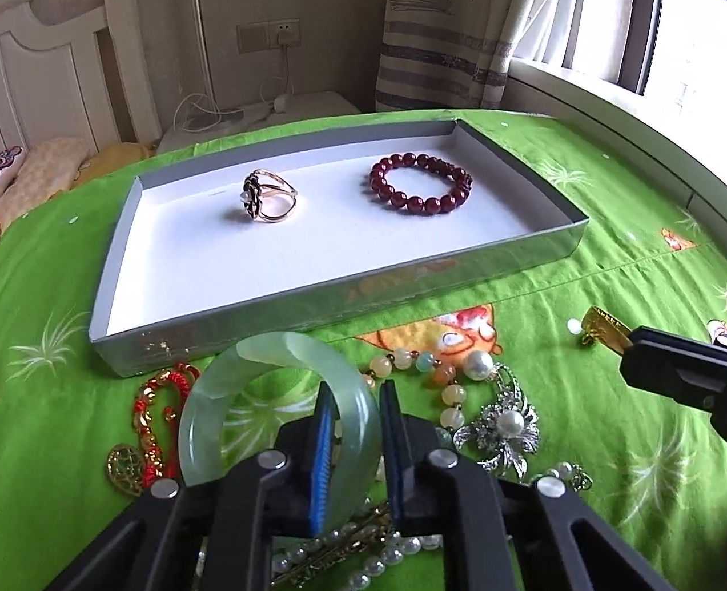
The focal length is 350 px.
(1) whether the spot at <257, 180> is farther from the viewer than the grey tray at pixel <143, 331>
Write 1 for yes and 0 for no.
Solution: 1
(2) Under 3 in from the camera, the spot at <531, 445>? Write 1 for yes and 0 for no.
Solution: 0
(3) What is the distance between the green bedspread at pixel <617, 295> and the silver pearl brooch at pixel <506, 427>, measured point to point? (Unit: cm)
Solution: Close to 13.8 cm.
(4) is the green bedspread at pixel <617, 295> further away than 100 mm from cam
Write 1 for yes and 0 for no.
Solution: 1
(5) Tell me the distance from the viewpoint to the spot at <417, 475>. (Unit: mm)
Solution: It's 75 mm away.
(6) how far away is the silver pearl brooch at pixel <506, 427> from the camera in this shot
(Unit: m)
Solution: Depth: 0.123 m.
